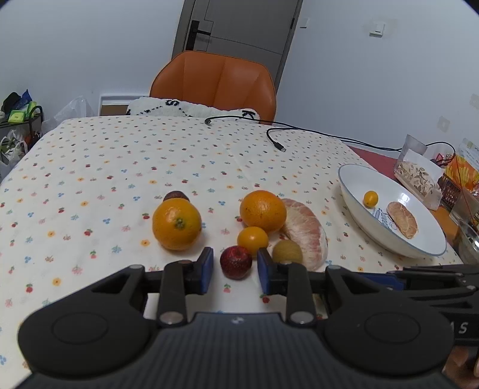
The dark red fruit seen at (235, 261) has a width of 0.023 m.
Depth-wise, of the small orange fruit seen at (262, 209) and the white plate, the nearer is the small orange fruit.
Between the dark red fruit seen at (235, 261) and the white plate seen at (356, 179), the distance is 0.272 m.
